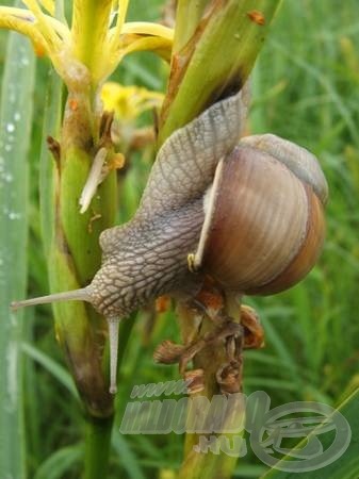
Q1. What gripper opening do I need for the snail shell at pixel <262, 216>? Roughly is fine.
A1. 0.04 m

